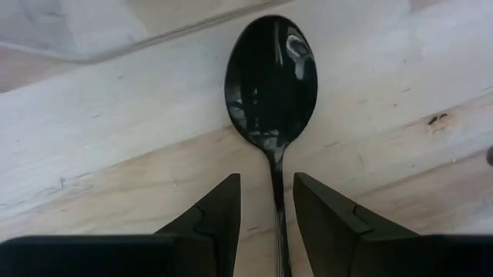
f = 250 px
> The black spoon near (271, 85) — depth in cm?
About 10.0 cm.
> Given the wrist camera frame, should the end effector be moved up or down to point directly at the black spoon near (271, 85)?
Up, in the image.
